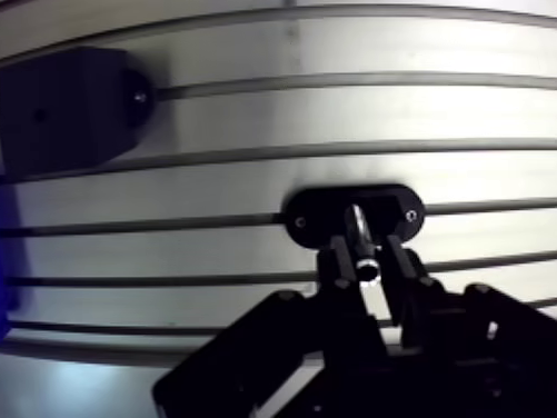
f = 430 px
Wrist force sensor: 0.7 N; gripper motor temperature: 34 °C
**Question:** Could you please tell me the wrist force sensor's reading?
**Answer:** 0.7 N

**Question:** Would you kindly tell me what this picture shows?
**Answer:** It shows a robot gripper holding a small shiny metal piece above a grooved, silvery surface with dark fixtures on it.

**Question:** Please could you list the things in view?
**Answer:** Gripper, shiny metal piece, black rounded plate, dark boxy object, grooved surface

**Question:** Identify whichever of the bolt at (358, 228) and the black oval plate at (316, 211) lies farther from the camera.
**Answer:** the black oval plate

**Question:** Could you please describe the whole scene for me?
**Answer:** A dark gripper reaches in from the bottom of the view, with a shiny metal piece at its fingertips. Beneath it is a pale, metallic-looking surface crossed by long dark grooves. A black rounded plate is mounted on the surface, and a dark boxy object sits at the upper left.

